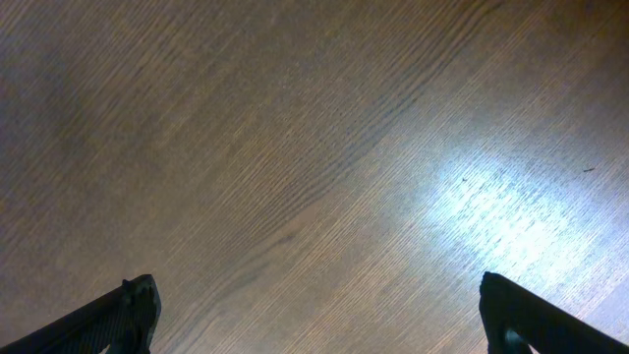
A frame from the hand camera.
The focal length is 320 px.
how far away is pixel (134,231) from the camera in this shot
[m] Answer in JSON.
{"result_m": 0.272}
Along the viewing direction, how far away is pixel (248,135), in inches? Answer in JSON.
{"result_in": 10.6}
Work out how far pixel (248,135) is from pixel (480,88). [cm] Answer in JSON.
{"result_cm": 20.6}
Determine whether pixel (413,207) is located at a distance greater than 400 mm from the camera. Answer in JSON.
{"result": false}
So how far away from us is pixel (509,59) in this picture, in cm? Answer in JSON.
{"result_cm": 27.7}
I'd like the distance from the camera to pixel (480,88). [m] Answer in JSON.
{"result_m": 0.278}
